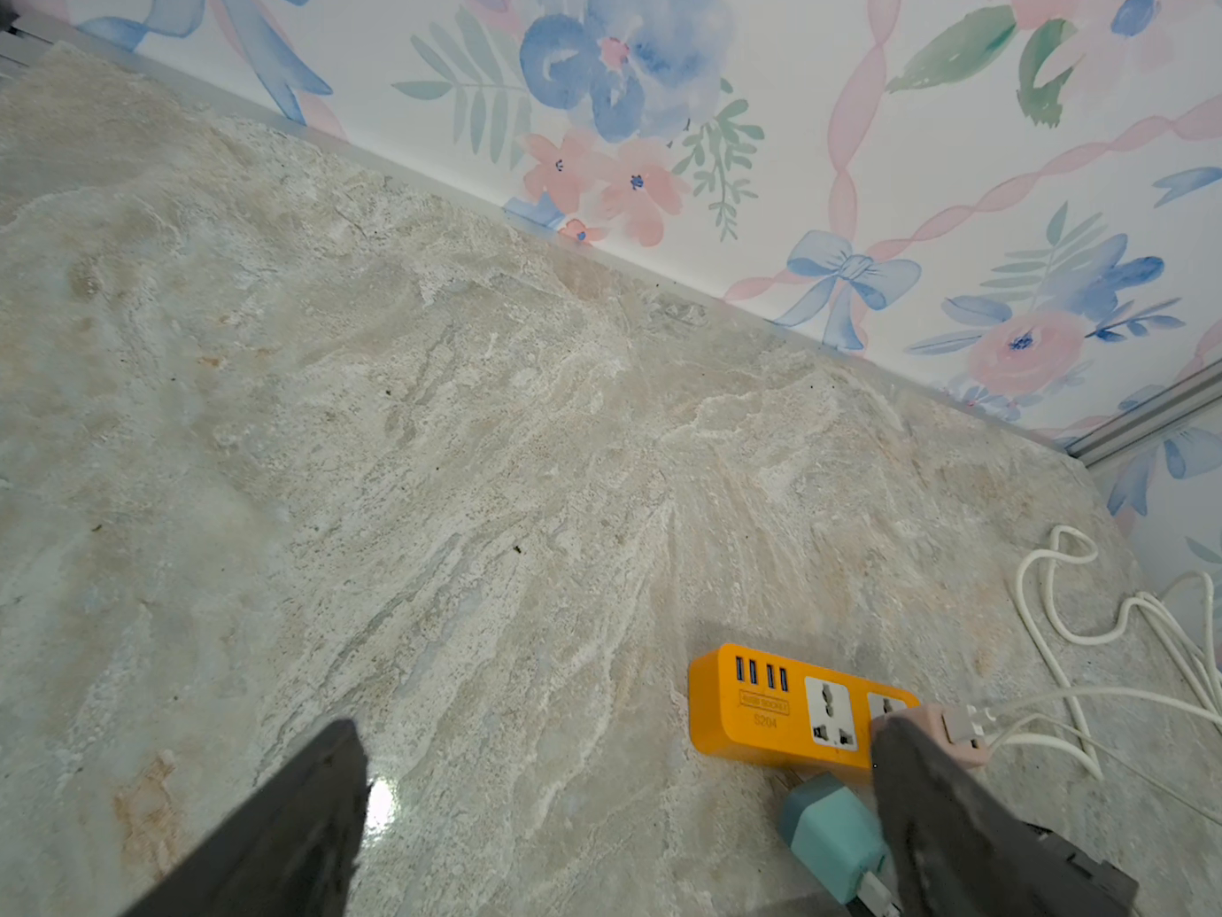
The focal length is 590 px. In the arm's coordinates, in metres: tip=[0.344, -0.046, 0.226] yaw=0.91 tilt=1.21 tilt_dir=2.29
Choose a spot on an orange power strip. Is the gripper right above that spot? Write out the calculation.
Orange power strip: at (774, 710)
Where the gripper would land: (383, 862)
Error right in the image ≈ 0.190 m
Error up in the image ≈ 0.068 m
Image right, in the arm's axes = (cos(yaw), sin(yaw)) = (cos(0.91), sin(0.91)) = (0.614, 0.790)
Image up, in the arm's axes = (-sin(yaw), cos(yaw)) = (-0.790, 0.614)
Move = error right × image right + error up × image up = 0.190 × (0.614, 0.790) + 0.068 × (-0.790, 0.614) = (0.063, 0.192) m
Goal = tip + move = (0.344, -0.046) + (0.063, 0.192) = (0.407, 0.146) m
Length of the move = √(0.063² + 0.192²) = 0.202 m
Lined up (within 0.02 m)? 0.202 ≥ 0.02, so no
